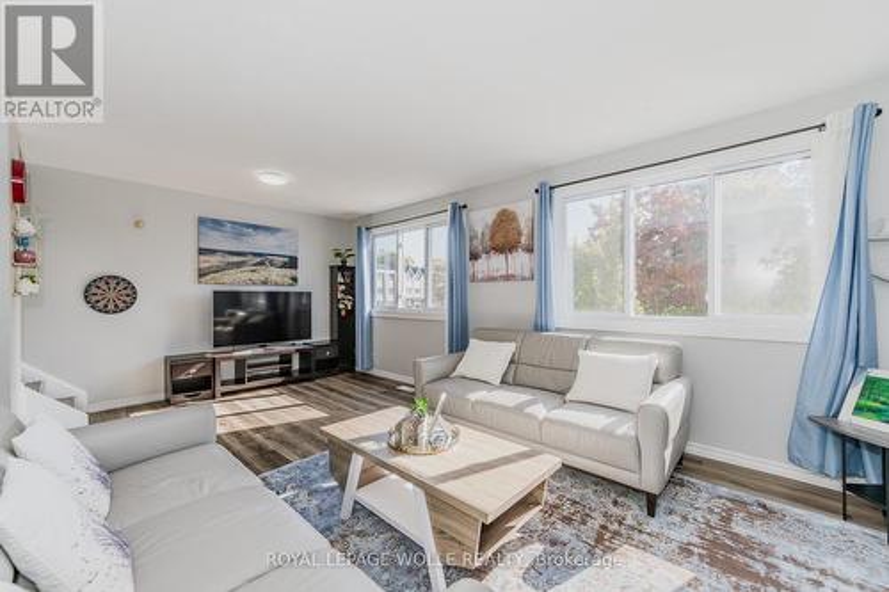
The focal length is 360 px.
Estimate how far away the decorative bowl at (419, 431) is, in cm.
187.8
